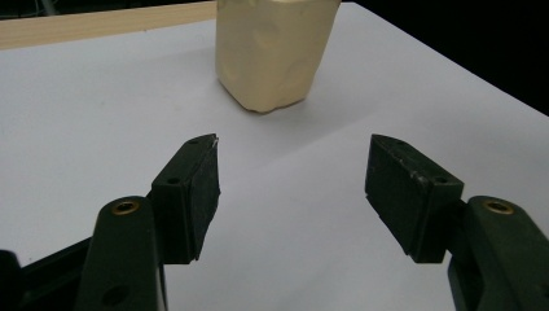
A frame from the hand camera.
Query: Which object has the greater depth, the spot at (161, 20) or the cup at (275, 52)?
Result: Farther: the spot at (161, 20)
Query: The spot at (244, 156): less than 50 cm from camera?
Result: Yes.
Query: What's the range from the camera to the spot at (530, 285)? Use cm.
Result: Close to 5.0 cm.
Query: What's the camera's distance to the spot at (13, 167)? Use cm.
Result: Depth: 19.2 cm.
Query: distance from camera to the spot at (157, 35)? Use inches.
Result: 13.1 in.
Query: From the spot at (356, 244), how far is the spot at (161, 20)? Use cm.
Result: It comes to 39.1 cm.
